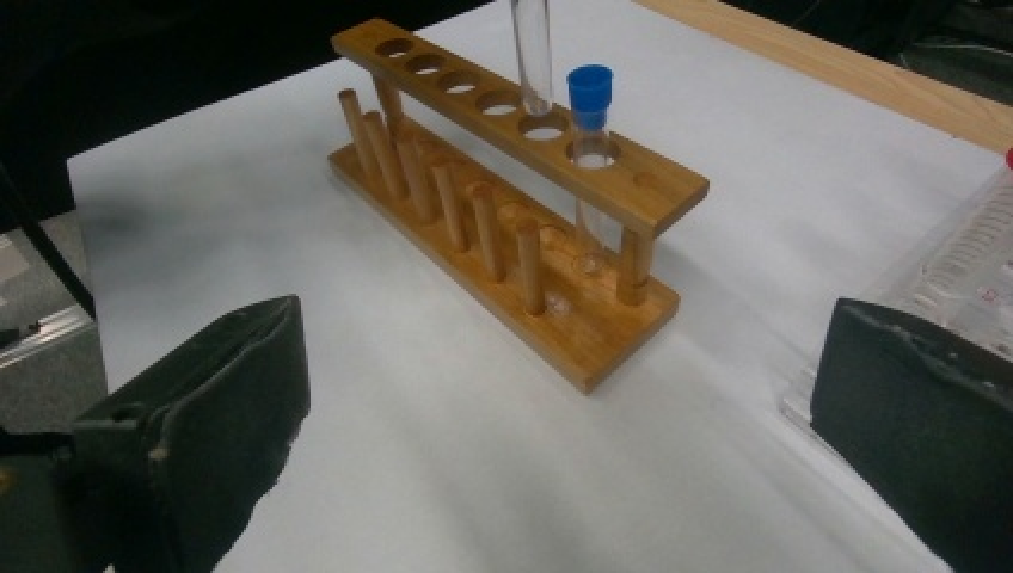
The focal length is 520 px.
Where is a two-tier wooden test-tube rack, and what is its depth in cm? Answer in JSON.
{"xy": [586, 316], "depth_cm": 25.0}
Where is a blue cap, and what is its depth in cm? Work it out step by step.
Pixel: (588, 79)
Edges: (590, 65), (590, 127)
Span in pixels = 127 − 65 = 62 px
Physical span ≈ 2.2 cm
Depth = focal length × physical span ÷ span in pixels = 520 × 2.2 ÷ 62 = 18.5 cm
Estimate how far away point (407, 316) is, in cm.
27.9
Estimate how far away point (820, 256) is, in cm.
27.9
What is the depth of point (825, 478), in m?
0.207
